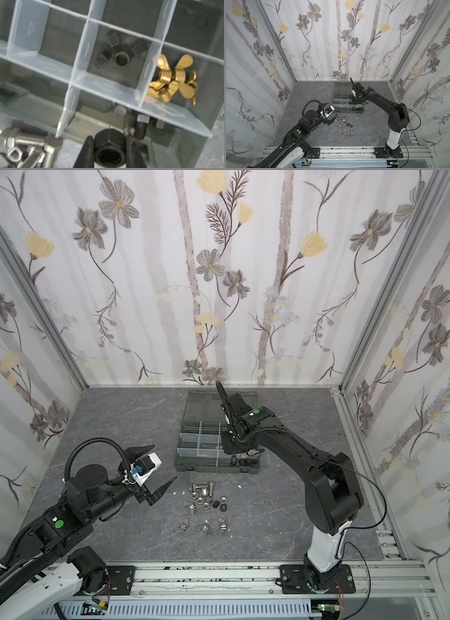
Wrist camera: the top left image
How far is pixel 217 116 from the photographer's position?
14.8cm

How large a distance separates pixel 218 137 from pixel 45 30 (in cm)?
27.1

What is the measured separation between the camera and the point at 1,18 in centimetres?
19.2

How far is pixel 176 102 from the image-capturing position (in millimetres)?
197

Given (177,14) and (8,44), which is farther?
(177,14)

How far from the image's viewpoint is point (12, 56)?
150 mm

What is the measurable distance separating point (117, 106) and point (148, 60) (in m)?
0.061

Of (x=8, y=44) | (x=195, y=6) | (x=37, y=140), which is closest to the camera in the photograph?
(x=8, y=44)

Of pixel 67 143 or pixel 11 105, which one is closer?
pixel 11 105

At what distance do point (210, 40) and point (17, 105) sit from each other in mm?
254

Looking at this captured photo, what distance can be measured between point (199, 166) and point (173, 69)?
139mm

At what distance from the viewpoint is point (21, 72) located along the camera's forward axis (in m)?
0.210

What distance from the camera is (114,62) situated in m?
0.181

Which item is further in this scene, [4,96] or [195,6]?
[4,96]

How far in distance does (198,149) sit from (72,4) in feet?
0.709

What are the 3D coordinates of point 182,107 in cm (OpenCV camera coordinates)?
(9.1, 2.7, 19.5)

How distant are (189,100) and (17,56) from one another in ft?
0.703

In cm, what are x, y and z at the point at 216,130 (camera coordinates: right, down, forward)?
(14.0, 5.6, 20.5)

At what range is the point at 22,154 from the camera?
234 mm

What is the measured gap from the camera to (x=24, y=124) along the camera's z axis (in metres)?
0.232

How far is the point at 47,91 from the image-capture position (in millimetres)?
213

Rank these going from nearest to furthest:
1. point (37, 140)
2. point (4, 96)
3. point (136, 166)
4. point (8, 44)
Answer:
point (136, 166)
point (8, 44)
point (4, 96)
point (37, 140)

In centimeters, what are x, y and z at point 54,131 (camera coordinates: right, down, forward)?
(-6.7, 5.0, 17.4)
